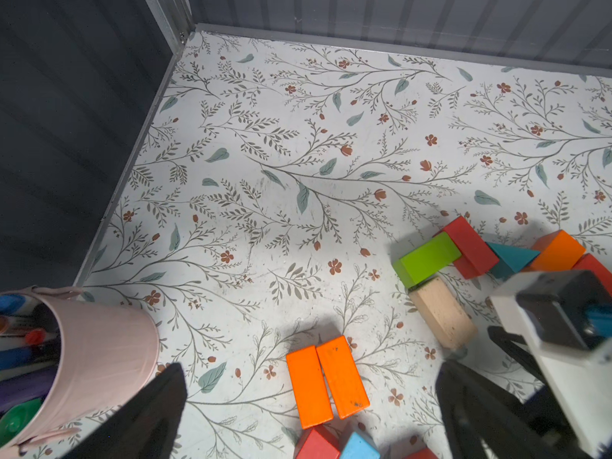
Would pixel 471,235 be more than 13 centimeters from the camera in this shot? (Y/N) Y
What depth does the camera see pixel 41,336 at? approx. 17.6 centimeters
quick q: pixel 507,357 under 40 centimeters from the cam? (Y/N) Y
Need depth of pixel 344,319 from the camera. approx. 27.9 centimeters
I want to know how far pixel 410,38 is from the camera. approx. 42.5 centimeters
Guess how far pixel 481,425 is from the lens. approx. 7.1 centimeters
